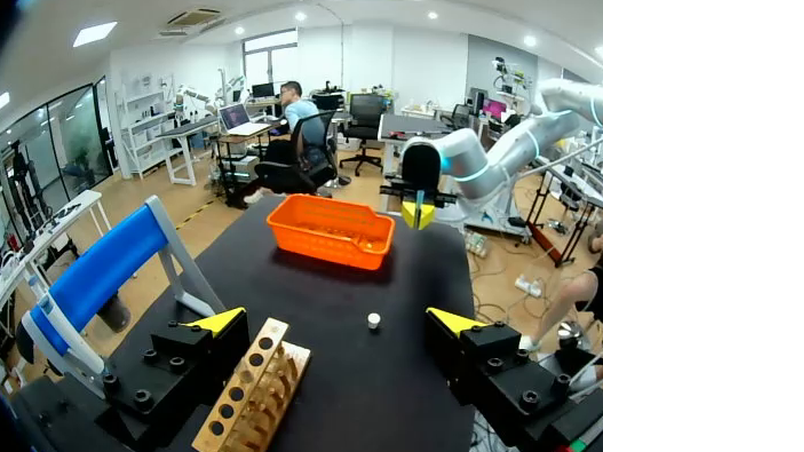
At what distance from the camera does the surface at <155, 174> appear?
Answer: Roughly 3.67 m
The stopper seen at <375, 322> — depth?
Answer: Roughly 0.40 m
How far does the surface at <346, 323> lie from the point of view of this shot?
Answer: Roughly 0.43 m
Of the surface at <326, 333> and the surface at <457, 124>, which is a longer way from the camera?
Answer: The surface at <457, 124>
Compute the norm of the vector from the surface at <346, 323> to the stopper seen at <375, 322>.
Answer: Roughly 0.06 m
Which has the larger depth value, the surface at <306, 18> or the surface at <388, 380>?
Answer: The surface at <306, 18>
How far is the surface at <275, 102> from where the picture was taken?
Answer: Roughly 4.90 m
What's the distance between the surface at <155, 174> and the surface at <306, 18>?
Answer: Roughly 4.08 m
